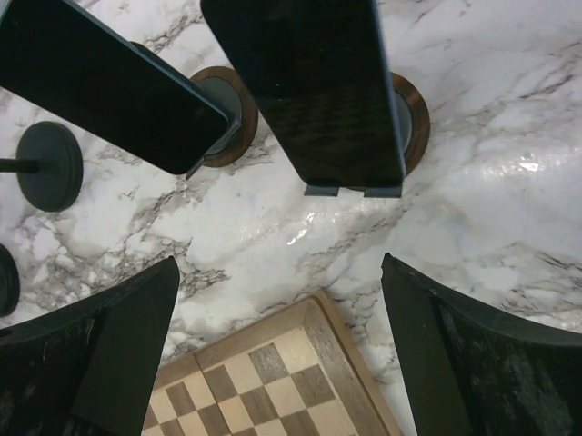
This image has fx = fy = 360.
- hmm, the phone stand at column 47, row 163... left of my hand or right?
A) left
B) right
- A
- how far forward along the gripper's axis is the phone stand at column 47, row 163 relative to the finger tips
A) 156.0 centimeters
B) 24.6 centimeters
C) 45.5 centimeters
D) 84.3 centimeters
- B
